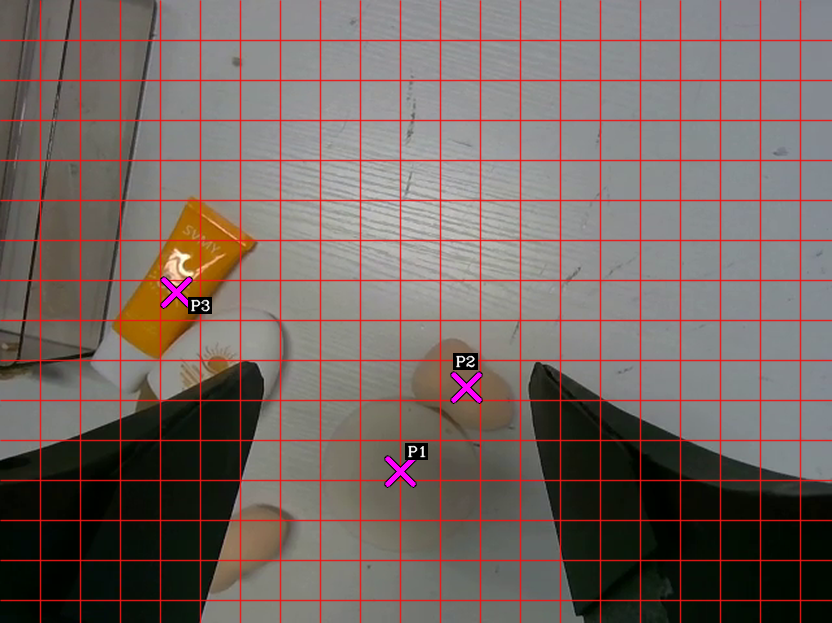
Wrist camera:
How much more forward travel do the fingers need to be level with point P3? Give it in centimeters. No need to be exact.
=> 11
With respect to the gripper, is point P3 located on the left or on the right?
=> left
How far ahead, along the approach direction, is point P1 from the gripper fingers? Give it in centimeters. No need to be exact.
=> 4
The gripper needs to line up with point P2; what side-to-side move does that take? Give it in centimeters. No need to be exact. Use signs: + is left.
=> -3
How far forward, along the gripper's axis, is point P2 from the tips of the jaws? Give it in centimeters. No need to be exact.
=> 6
